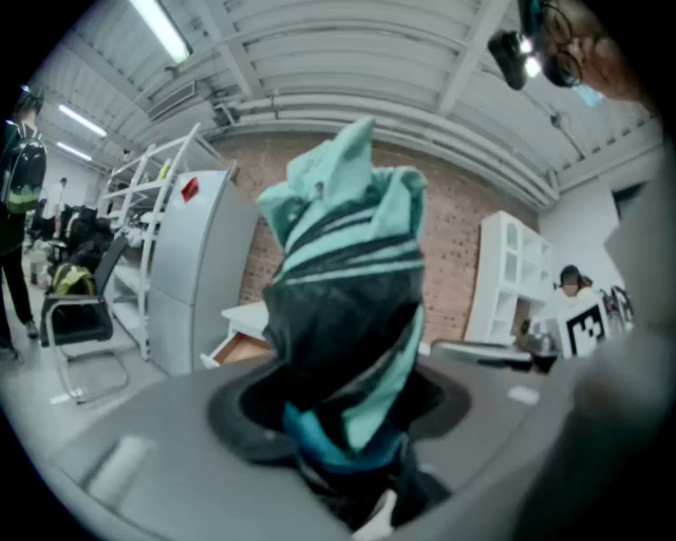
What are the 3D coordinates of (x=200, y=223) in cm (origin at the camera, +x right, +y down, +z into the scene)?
(-81.4, -28.0, 74.7)

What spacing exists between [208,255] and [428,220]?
5.624 ft

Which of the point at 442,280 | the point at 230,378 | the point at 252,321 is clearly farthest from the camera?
the point at 442,280

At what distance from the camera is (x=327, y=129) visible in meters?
1.349

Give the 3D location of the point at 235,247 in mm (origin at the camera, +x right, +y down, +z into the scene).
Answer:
(-777, -174, 1073)

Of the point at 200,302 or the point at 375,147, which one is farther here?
the point at 375,147

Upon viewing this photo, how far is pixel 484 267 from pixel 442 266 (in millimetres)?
406

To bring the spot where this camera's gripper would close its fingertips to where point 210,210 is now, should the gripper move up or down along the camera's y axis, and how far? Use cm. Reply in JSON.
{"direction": "up", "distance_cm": 40.4}

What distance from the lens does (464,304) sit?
124.5 centimetres

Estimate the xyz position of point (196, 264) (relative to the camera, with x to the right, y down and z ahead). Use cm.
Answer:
(-82.1, -3.6, 74.9)

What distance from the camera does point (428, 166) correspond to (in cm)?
131.4

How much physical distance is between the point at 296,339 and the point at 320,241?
0.154 ft

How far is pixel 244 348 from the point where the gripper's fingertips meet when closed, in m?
0.963

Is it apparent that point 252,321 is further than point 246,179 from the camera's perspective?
No

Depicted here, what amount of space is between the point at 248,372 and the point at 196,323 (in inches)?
46.19

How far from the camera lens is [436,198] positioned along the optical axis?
4.253 ft

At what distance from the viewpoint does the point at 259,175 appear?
4.513ft

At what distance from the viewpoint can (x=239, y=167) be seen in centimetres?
139.4

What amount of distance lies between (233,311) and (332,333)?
0.919 metres

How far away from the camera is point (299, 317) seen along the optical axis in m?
0.070

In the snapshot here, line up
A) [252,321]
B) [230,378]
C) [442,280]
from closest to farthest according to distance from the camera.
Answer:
[230,378]
[252,321]
[442,280]

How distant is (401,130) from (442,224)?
1.021 meters

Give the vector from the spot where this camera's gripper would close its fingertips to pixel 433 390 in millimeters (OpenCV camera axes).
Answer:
(36, 1, -53)

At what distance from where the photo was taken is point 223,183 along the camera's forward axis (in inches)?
30.53

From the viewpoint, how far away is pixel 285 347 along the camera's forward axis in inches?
2.98

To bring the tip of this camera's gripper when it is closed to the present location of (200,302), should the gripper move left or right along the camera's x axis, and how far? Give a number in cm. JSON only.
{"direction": "left", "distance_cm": 88.1}
